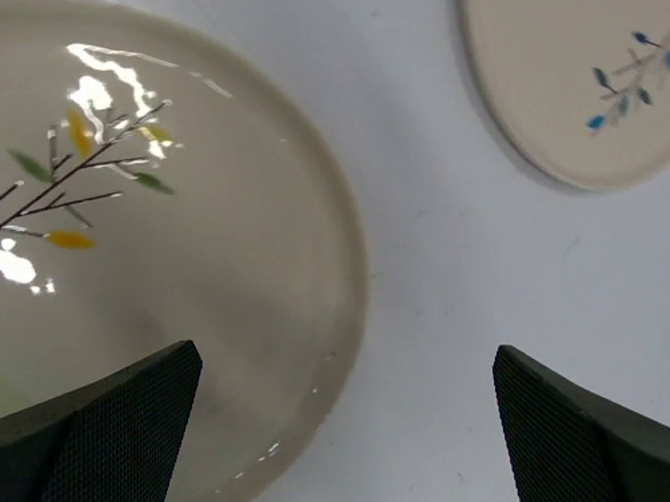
The plate at (142, 199) lies roughly 9.9 centimetres from the fingertips.
